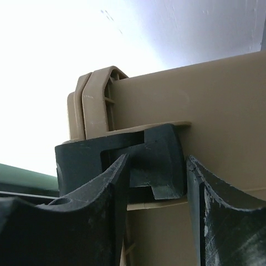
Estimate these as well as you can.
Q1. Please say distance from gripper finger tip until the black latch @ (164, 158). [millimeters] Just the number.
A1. 11

